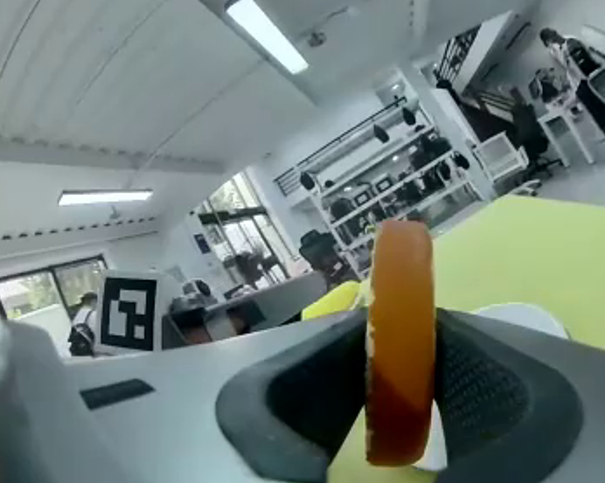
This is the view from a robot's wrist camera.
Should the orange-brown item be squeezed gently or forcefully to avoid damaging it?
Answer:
Gently
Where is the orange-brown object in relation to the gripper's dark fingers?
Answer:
Between the fingers
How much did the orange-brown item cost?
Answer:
The photo can't tell us what it cost.
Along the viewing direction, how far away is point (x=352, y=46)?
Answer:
roughly 281 centimeters
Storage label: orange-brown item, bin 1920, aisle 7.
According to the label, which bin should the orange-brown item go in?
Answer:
It should go in bin 1920.
